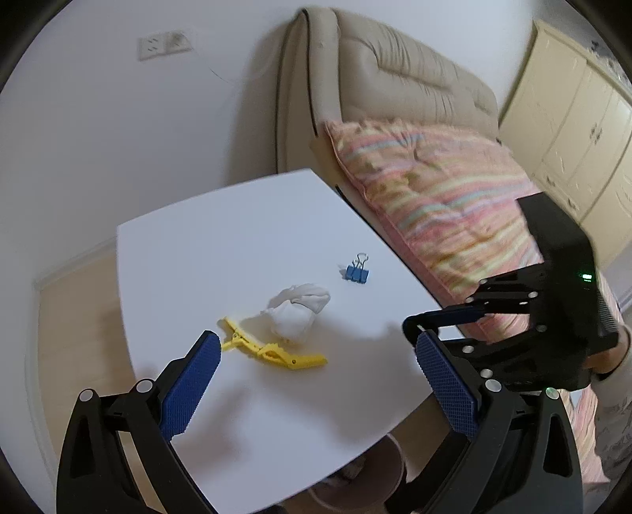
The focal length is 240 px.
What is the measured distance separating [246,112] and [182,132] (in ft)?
0.782

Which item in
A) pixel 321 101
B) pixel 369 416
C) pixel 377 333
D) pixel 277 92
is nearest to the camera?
pixel 369 416

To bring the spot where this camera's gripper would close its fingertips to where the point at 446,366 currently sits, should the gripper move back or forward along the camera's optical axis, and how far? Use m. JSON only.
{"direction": "back", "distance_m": 0.051}

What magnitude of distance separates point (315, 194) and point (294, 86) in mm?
542

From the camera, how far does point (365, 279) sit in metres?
0.285

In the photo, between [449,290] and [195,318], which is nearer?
[195,318]

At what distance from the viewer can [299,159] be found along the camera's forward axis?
77.4 cm

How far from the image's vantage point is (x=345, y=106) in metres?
0.622

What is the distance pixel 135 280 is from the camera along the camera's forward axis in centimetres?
22.8

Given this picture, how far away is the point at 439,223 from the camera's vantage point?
49.4 centimetres

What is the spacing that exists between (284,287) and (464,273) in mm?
386

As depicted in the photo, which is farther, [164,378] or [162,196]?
[162,196]

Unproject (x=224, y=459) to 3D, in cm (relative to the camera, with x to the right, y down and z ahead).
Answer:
(-8.0, 16.2, 14.7)

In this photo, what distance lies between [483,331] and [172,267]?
0.548m

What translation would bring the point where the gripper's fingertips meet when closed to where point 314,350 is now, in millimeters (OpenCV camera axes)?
(-4, 45, 96)

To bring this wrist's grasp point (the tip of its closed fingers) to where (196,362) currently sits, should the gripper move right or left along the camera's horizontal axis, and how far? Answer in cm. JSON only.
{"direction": "left", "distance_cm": 4.9}

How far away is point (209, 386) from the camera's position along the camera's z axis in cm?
18.5

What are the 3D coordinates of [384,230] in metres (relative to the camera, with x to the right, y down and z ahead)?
(0.160, -0.092, 0.569)

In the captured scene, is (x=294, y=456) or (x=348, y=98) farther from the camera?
(x=348, y=98)

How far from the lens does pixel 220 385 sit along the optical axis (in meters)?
0.188

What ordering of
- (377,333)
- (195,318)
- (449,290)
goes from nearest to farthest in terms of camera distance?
(195,318) → (377,333) → (449,290)

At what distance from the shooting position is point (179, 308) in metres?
0.223

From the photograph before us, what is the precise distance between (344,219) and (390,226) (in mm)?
238

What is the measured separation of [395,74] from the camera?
617mm

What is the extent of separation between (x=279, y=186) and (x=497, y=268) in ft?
1.640

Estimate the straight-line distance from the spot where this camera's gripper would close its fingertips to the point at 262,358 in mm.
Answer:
103

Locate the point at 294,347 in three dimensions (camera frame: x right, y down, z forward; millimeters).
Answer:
(-23, 77, 225)
